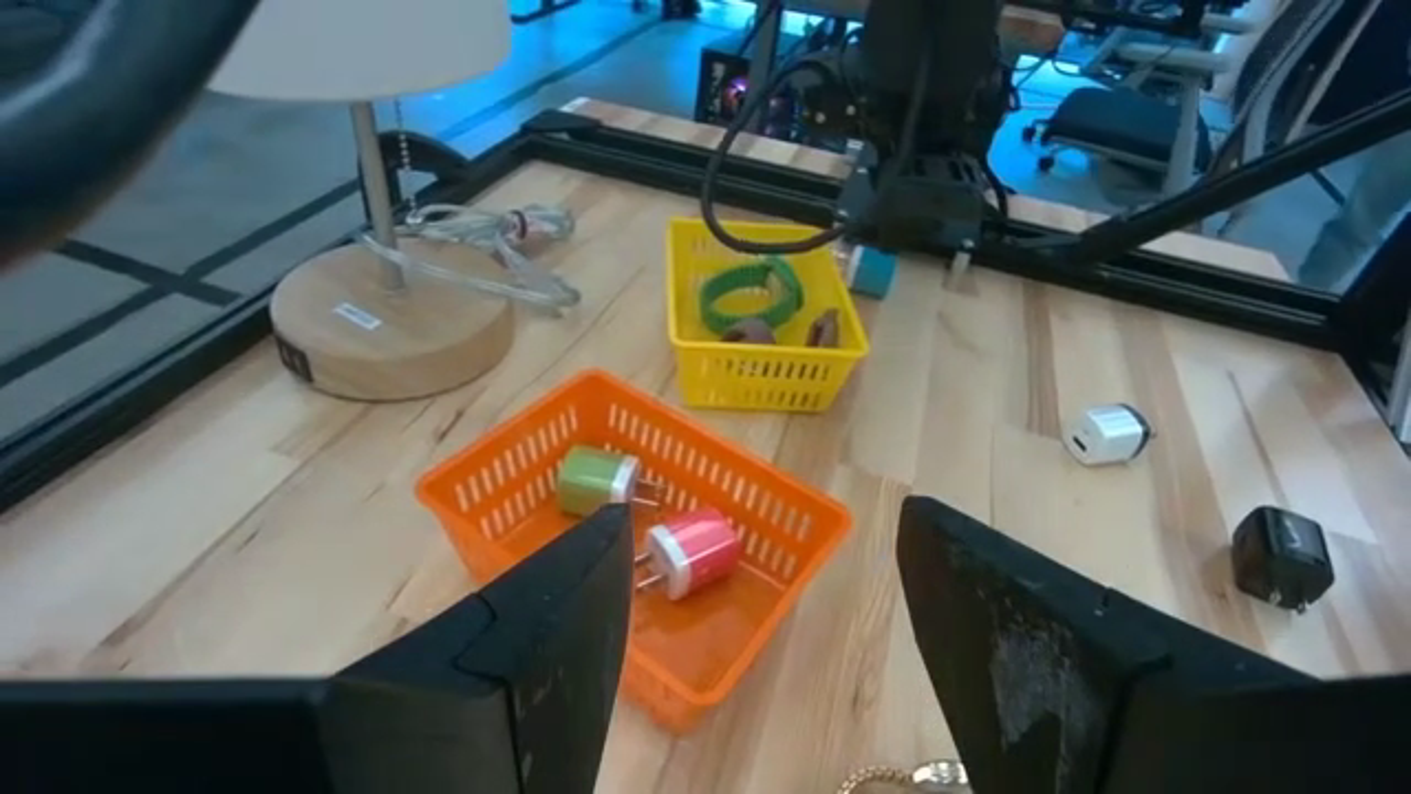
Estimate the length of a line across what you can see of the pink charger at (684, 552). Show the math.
Real size ≈ 4.1 cm
Endpoints: (651, 569), (732, 529)
Size in the image = √((732 - 651)² + (569 - 529)²) = 90 px
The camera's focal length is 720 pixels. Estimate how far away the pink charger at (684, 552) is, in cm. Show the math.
Depth = focal length × real size / size in the image = 720 × 4.1 / 90 = 32.8 cm
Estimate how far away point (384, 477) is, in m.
0.369
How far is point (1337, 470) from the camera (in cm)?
45.6
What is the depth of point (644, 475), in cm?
36.7
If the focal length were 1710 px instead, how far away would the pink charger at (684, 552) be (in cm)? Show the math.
Depth = focal length × real size / size in the image = 1710 × 4.1 / 90 = 77.9 cm
